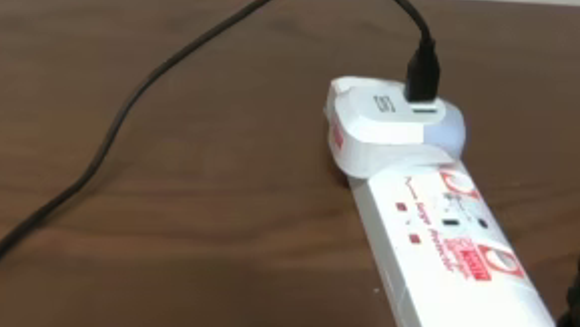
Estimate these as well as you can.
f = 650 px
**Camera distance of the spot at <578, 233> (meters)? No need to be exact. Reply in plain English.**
The estimated depth of the spot at <578, 233> from the camera is 0.39 meters.

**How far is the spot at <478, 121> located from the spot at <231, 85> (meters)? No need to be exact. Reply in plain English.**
As the crow flies, the spot at <478, 121> to the spot at <231, 85> is 0.17 meters.

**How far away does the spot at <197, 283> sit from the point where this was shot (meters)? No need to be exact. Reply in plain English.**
From the viewpoint of this photo, the spot at <197, 283> is 0.32 meters away.

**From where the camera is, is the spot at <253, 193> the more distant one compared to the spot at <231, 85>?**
no

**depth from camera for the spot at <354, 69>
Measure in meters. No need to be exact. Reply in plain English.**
Seen from the camera, the spot at <354, 69> lies at a depth of 0.50 meters.

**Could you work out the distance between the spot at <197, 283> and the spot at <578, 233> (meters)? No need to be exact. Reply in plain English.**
The spot at <197, 283> and the spot at <578, 233> sit about 0.22 meters from each other.

